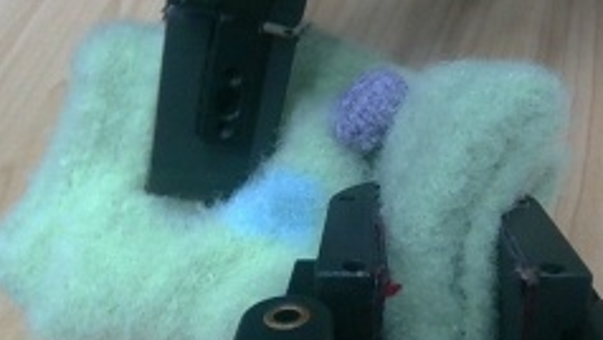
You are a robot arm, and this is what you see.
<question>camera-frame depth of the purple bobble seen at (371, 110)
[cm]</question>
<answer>9.8</answer>
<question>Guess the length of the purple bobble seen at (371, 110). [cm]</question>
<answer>1.7</answer>
